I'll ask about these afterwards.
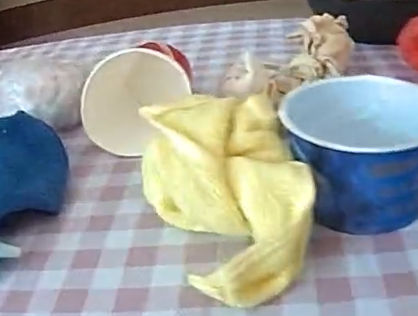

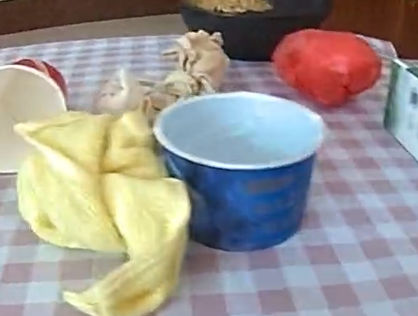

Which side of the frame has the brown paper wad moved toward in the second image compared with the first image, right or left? Left
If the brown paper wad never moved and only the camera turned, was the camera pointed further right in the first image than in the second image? No
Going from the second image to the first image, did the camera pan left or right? Left
